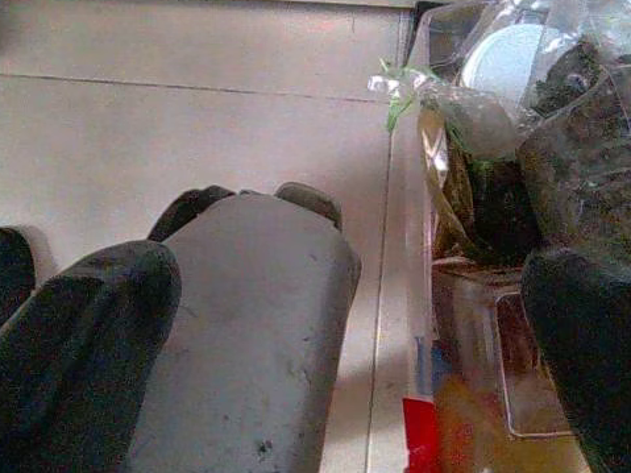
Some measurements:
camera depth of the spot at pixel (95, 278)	8 cm.
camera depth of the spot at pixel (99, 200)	57 cm.
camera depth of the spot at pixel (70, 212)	57 cm.
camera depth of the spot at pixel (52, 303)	7 cm.
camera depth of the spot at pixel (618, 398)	8 cm.
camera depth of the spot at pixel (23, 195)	57 cm.
